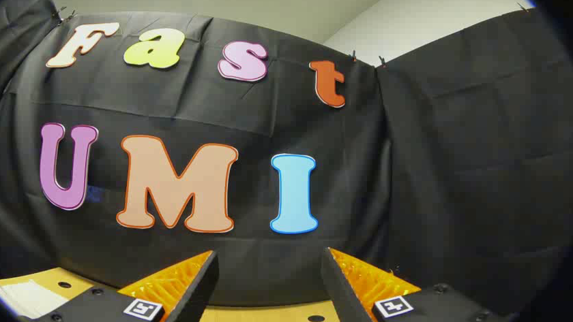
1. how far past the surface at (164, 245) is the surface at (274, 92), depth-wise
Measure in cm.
About 25.1 centimeters
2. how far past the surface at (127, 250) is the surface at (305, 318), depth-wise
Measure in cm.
About 9.0 centimeters
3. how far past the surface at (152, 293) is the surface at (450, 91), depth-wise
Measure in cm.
About 68.1 centimeters
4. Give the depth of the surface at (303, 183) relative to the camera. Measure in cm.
About 73.9 centimeters
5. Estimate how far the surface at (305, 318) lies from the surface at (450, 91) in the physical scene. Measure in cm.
About 121.2 centimeters
